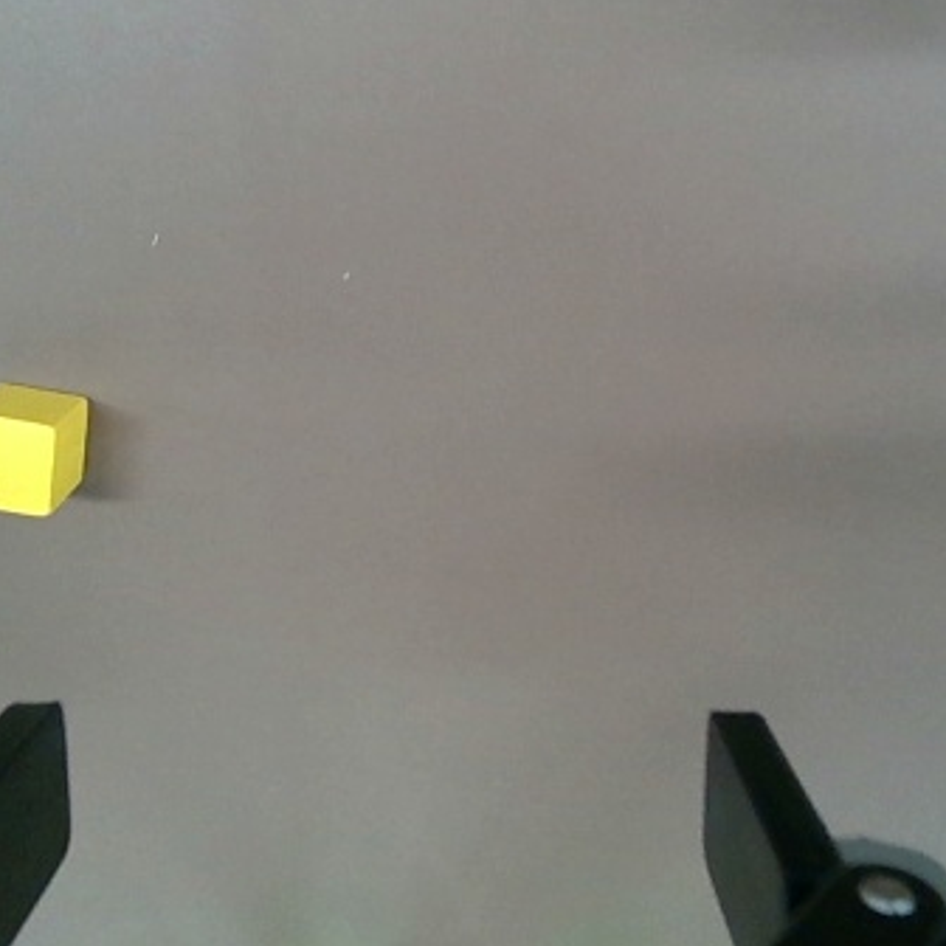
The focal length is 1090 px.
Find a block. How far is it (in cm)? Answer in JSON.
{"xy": [21, 437], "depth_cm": 52.9}
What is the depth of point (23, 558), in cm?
60.2
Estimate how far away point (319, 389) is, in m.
0.576
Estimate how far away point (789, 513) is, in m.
0.592
